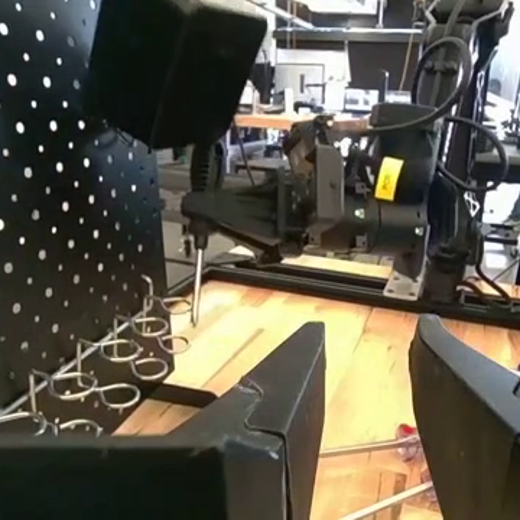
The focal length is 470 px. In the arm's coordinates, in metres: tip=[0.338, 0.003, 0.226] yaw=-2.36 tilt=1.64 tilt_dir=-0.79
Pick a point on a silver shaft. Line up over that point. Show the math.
Silver shaft: at (422, 488)
Where the gripper would land: below the image
Offset right in the image ~ 0.073 m
Offset up in the image ~ 0.203 m
Image right, in the arm's axes = (cos(yaw), sin(yaw)) = (cos(-2.36), sin(-2.36)) = (-0.710, -0.704)
Image up, in the arm's axes = (-sin(yaw), cos(yaw)) = (0.704, -0.710)
Move = offset right * image right + offset up * image up = 0.073 * (-0.710, -0.704) + 0.203 * (0.704, -0.710) = (0.091, -0.196) m
New position = tip + move = (0.338, 0.003) + (0.091, -0.196) = (0.429, -0.193) m
Distance to move = sqrt(0.091**2 + (-0.196)**2) = 0.216 m
Already lined up (within 0.02 m)? 0.216 >= 0.02, so no
